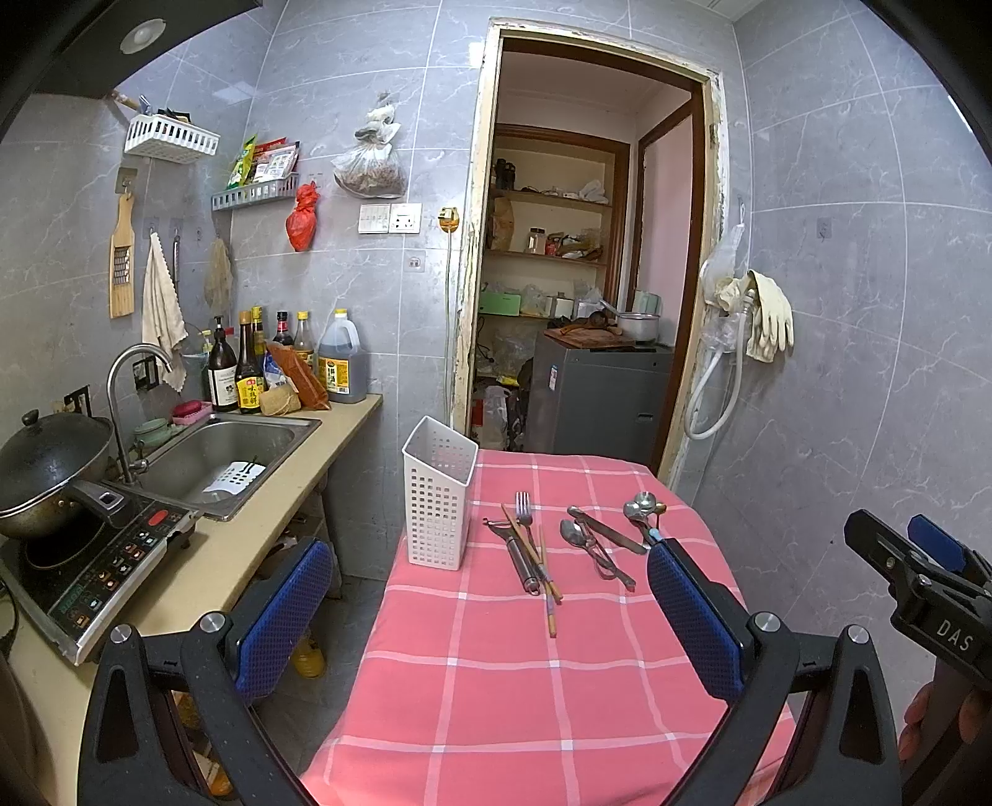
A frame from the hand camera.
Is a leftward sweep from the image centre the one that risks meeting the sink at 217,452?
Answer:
yes
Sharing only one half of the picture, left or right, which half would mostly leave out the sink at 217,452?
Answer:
right
